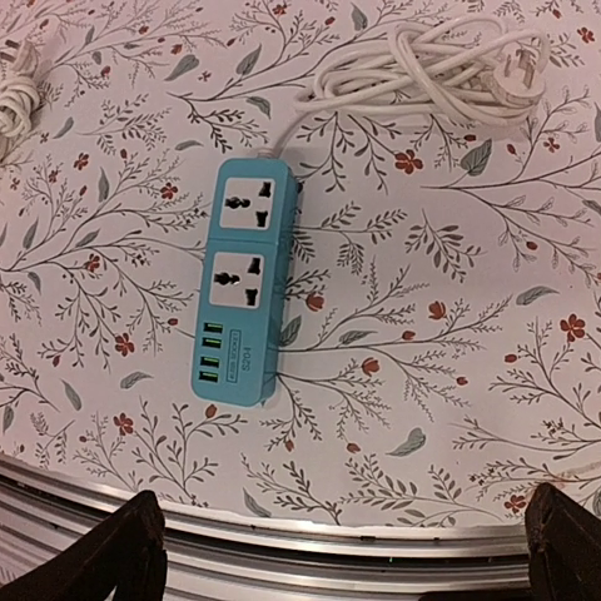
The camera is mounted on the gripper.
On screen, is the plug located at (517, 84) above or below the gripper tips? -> Above.
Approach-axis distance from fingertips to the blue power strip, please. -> 17.4 centimeters.
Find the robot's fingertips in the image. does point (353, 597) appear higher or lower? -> Lower.
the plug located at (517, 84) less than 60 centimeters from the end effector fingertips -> Yes.
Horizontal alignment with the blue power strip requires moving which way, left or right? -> Left.
